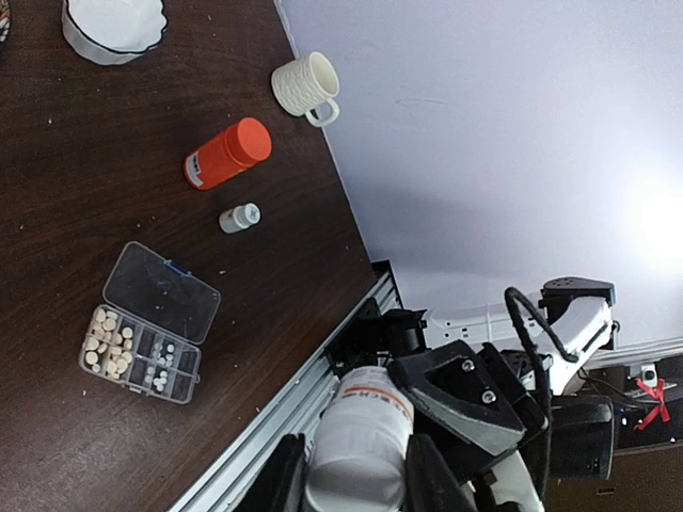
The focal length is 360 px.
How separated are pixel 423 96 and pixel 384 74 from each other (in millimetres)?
93

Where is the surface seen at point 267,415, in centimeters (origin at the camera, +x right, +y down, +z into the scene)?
(-11.4, 20.0, 44.7)

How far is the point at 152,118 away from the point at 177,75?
0.287 ft

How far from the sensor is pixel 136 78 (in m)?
0.343

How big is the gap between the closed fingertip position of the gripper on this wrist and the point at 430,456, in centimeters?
2.3

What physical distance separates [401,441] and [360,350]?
54.7 centimetres

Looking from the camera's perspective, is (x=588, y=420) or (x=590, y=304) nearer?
(x=588, y=420)

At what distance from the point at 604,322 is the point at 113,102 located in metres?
0.651

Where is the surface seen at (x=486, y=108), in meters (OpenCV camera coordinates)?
(0.256, -0.301, 0.607)

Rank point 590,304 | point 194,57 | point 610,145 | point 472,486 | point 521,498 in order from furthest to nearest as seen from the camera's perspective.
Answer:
point 610,145 → point 194,57 → point 590,304 → point 472,486 → point 521,498

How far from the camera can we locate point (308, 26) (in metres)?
0.675

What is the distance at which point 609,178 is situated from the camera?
21.66 inches

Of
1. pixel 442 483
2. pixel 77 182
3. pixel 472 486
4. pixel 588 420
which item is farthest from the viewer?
pixel 77 182

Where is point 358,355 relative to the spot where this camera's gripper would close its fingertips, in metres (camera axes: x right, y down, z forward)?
(0.010, 0.108, 0.543)

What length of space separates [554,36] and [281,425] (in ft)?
2.614

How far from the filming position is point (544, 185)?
614 millimetres

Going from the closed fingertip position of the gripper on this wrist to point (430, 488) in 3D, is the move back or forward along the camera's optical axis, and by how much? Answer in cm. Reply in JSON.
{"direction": "back", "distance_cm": 2.7}

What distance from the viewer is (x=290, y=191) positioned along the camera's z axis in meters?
0.578

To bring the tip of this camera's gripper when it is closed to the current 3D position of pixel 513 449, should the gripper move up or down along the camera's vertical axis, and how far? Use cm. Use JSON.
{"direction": "down", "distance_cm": 4.4}

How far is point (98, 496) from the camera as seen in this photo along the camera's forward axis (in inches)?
9.19

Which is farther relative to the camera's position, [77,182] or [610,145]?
[610,145]

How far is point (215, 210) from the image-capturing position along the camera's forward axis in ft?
1.431

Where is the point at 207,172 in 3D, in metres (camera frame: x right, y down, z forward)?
(-0.167, -0.109, 0.385)

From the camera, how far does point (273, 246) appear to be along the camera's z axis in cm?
52.2

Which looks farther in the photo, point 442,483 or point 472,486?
point 472,486

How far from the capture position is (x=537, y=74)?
0.538 m

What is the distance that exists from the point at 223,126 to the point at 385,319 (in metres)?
0.399
